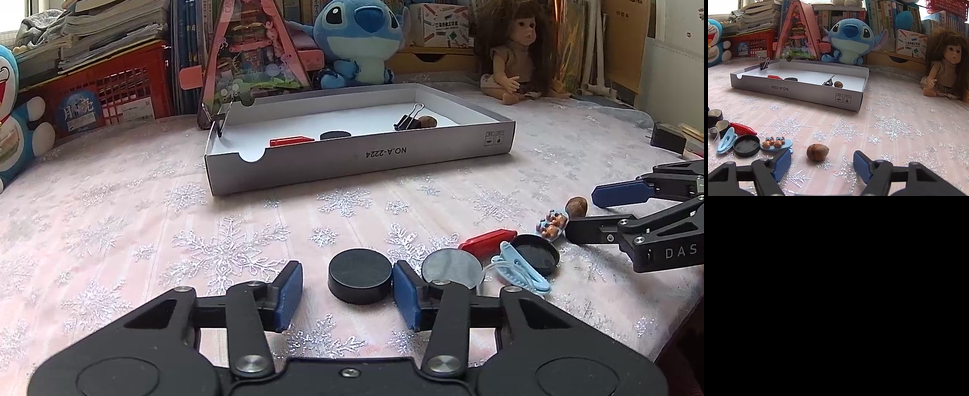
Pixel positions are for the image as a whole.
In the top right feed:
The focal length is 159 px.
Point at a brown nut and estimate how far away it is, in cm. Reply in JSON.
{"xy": [817, 152], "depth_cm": 16.0}
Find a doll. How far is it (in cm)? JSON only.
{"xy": [948, 70], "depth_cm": 36.4}
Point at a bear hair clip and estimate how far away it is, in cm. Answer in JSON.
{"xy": [777, 143], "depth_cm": 16.1}
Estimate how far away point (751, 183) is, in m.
0.121
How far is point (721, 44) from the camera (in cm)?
58.9
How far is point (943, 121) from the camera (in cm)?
24.7
